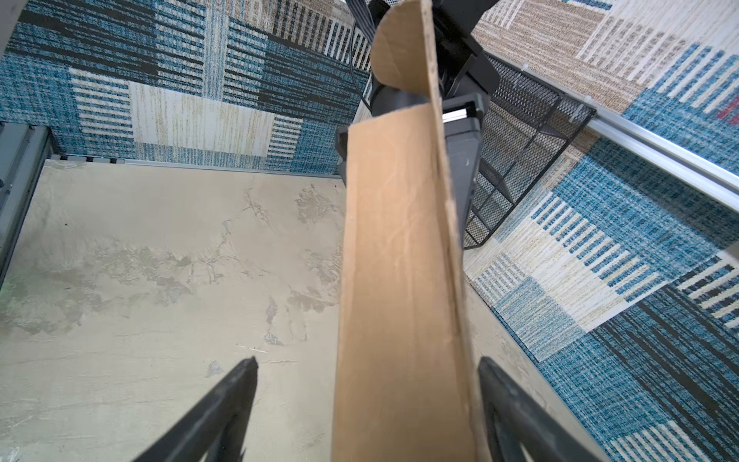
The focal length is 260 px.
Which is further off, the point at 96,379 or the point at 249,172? point at 249,172
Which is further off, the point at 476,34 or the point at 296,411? point at 476,34
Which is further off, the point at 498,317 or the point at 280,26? point at 498,317
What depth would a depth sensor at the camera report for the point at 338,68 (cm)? 60.5
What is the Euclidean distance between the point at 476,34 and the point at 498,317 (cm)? 61.9
